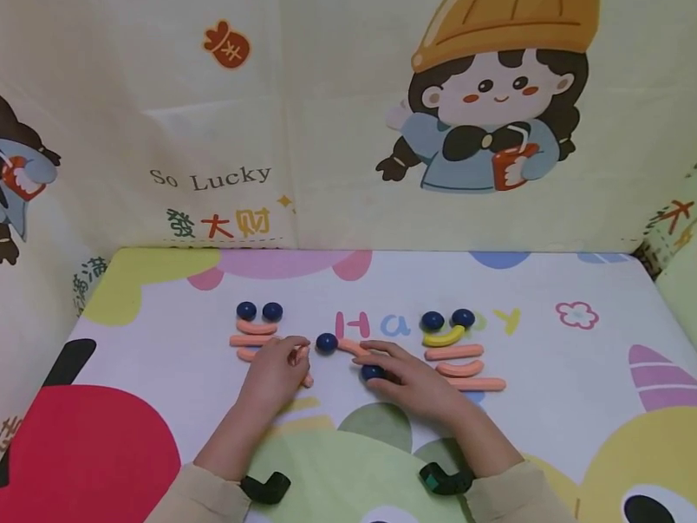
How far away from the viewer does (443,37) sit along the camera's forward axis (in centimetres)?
51.7

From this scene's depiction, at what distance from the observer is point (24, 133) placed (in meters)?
0.599

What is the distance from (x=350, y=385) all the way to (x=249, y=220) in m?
0.366

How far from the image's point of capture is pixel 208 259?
0.767 meters

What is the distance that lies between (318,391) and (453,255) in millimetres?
388

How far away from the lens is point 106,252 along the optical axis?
2.708 ft

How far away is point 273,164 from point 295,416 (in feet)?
1.417

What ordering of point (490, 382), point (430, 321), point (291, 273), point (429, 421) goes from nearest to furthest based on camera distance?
1. point (429, 421)
2. point (490, 382)
3. point (430, 321)
4. point (291, 273)

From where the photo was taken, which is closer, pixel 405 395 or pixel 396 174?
pixel 405 395

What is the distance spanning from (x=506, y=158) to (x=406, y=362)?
1.224 feet

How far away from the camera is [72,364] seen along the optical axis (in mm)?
606

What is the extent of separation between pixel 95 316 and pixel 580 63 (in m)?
0.845

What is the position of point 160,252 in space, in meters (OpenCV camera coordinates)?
(-0.382, -0.020, 0.779)

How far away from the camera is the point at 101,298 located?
0.696 m

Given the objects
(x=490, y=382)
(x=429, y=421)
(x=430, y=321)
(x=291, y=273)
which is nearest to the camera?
(x=429, y=421)

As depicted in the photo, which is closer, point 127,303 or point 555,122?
point 555,122

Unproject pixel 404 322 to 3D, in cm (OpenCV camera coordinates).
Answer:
(9.0, 11.2, 67.5)

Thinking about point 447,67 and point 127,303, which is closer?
point 447,67

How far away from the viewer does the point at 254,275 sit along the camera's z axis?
74.1 centimetres

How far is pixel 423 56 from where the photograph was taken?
1.756 ft

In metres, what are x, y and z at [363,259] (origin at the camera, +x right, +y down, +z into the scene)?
(0.028, -0.005, 0.775)

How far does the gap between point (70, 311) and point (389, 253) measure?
63.7cm

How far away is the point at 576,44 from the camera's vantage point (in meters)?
0.532
